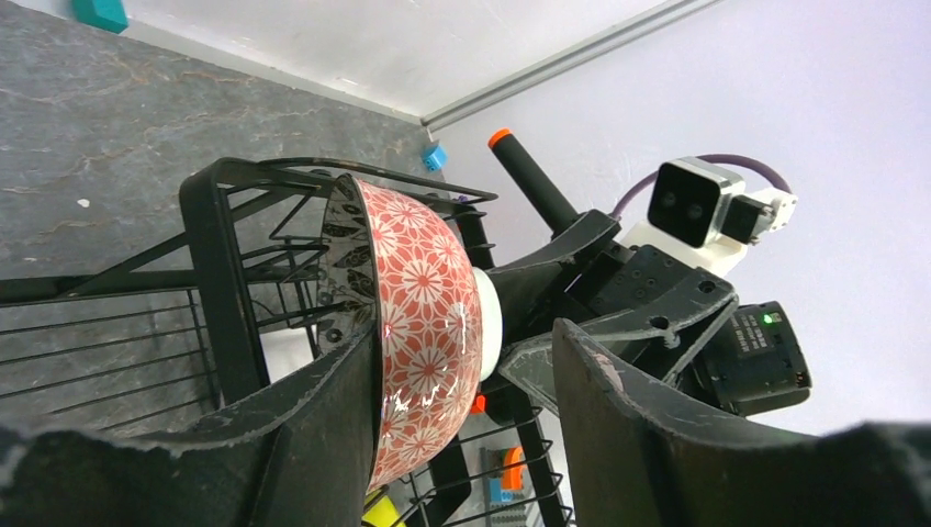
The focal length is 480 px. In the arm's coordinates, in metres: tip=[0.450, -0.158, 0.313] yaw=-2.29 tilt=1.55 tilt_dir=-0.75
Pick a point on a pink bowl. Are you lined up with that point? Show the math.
Pink bowl: at (415, 290)
Where the gripper would land, going straight down: (23, 463)
Error right in the image ≈ -0.023 m, after correcting for the viewing angle (in raw pixels, the point is right of the landing spot)
Error up in the image ≈ 0.001 m
Image right, in the arm's axes = (cos(yaw), sin(yaw)) = (cos(-2.29), sin(-2.29)) = (-0.659, -0.752)
Image up, in the arm's axes = (-sin(yaw), cos(yaw)) = (0.752, -0.659)
Move = error right · image right + error up · image up = -0.023 · (-0.659, -0.752) + 0.001 · (0.752, -0.659) = (0.016, 0.017) m
Goal = tip + move = (0.450, -0.158) + (0.016, 0.017) = (0.466, -0.141) m
Length of the move = √(0.016² + 0.017²) = 0.023 m
Lined up (within 0.02 m)? 0.023 ≥ 0.02, so no
